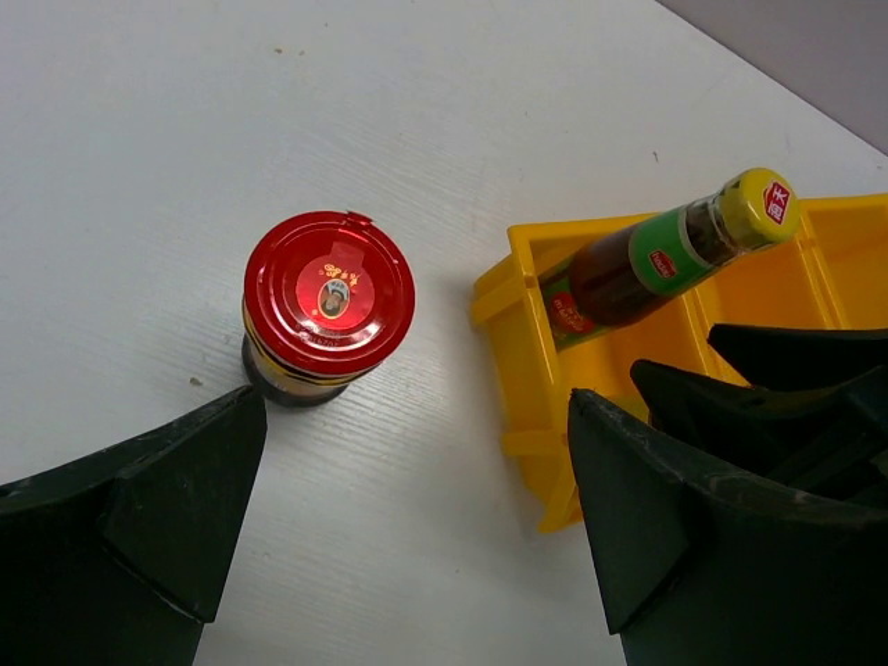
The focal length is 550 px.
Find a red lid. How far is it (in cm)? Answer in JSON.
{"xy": [328, 283], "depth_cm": 20.7}
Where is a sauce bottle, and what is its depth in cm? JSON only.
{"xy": [627, 274], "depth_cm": 27.0}
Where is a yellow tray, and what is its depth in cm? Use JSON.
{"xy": [822, 280], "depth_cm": 38.6}
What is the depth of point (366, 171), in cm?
37.4
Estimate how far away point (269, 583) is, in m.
0.297
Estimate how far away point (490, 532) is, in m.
0.344
